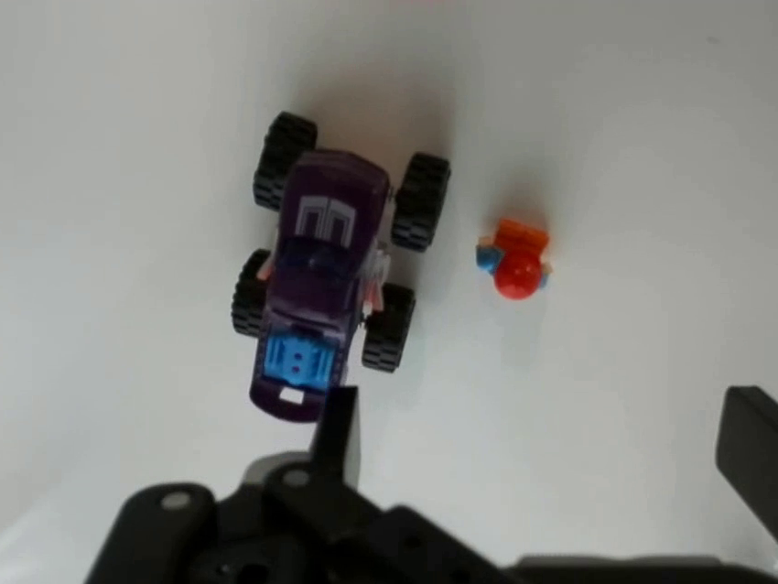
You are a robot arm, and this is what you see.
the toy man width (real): 2.2 centimetres.
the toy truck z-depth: 17.9 centimetres.
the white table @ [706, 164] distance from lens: 20.2 centimetres.
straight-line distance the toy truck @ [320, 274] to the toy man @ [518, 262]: 6.5 centimetres.
